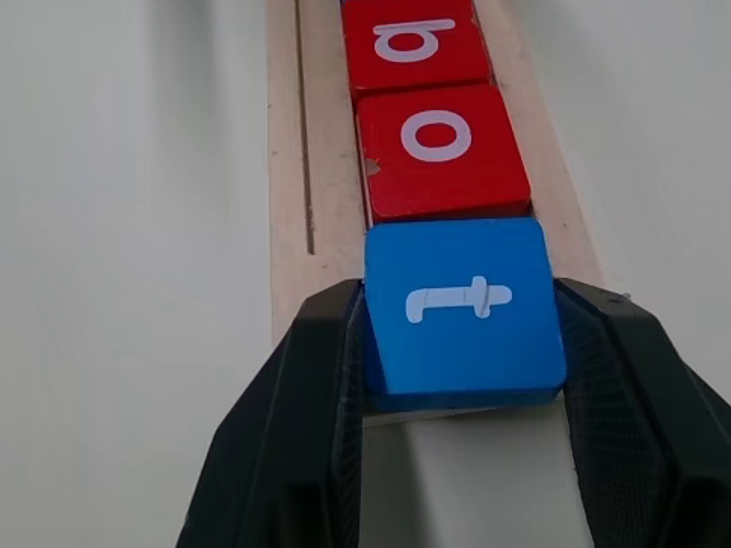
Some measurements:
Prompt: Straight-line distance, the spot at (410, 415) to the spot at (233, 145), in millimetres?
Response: About 73 millimetres.

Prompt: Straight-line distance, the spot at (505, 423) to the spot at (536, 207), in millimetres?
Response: About 42 millimetres.

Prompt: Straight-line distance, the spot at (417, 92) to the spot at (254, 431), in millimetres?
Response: About 73 millimetres.

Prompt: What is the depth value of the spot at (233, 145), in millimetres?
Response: The spot at (233, 145) sits about 135 millimetres away.

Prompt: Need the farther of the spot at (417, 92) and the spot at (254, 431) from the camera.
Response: The spot at (417, 92) is further away.

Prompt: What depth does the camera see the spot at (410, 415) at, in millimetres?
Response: 101 millimetres.

